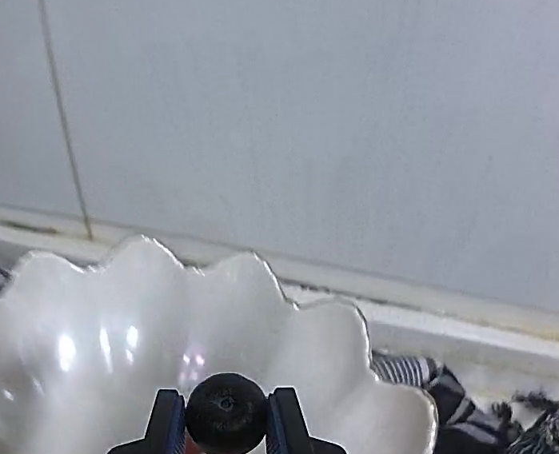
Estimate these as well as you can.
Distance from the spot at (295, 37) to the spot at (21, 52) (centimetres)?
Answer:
About 15.6 cm apart.
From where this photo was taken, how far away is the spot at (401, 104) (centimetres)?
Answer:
Somewhere near 21.1 cm.
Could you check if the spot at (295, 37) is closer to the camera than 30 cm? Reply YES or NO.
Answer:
YES
